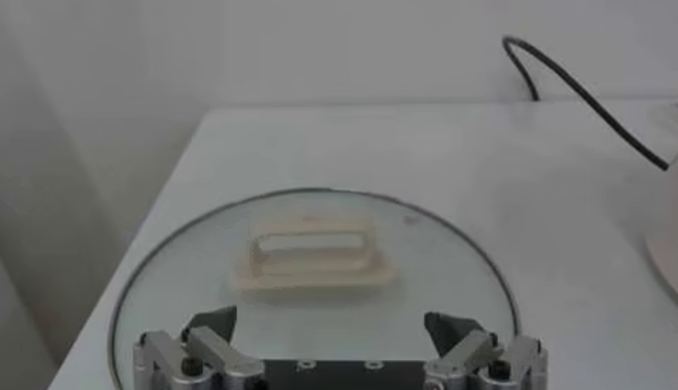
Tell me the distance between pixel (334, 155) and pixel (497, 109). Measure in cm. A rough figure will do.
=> 24 cm
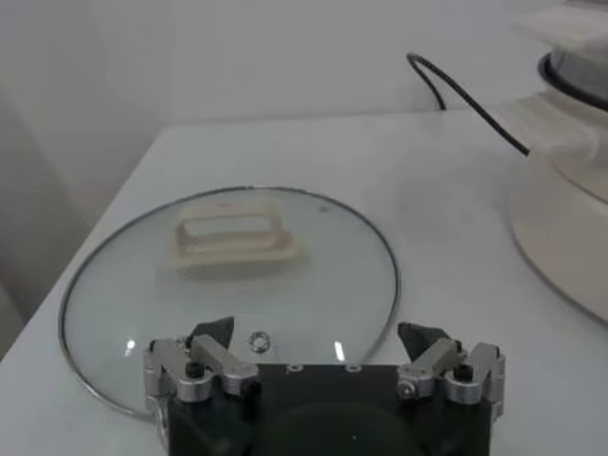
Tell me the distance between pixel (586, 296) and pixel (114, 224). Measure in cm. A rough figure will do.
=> 42 cm
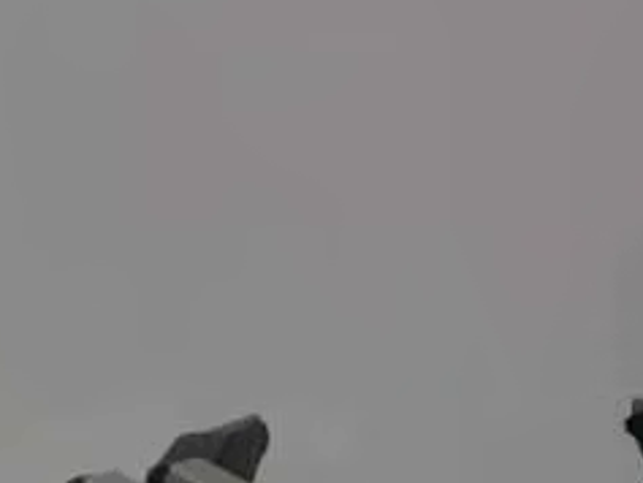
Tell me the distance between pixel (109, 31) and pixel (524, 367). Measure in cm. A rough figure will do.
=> 36 cm
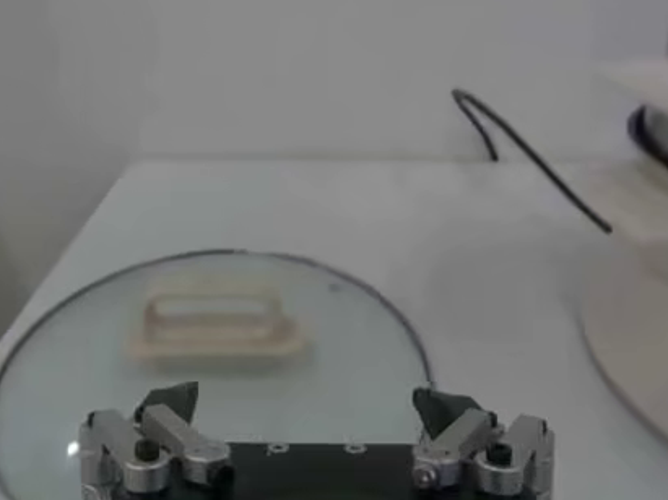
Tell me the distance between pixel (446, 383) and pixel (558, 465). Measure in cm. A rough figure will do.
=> 8 cm
